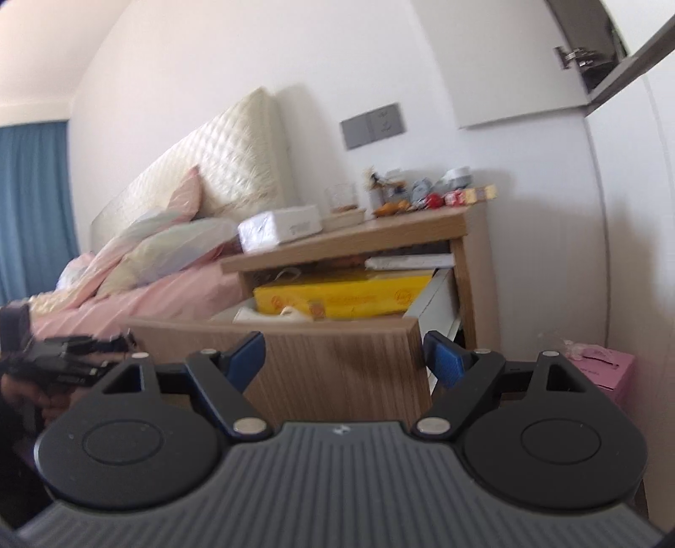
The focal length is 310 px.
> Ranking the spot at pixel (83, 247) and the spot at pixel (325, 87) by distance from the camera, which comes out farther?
The farther one is the spot at pixel (83, 247).
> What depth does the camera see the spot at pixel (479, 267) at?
About 43.4 centimetres.
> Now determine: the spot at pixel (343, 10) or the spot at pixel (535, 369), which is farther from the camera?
The spot at pixel (343, 10).
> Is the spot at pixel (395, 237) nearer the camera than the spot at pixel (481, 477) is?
nope
